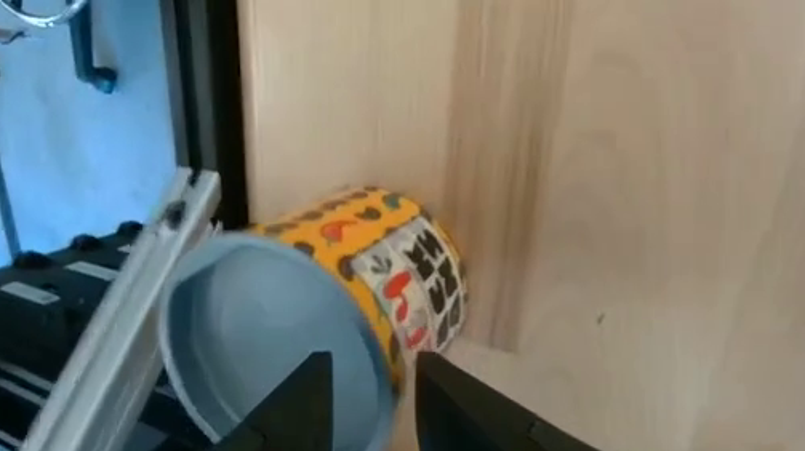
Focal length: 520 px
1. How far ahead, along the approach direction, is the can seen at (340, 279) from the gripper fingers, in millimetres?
7 millimetres along the approach axis.
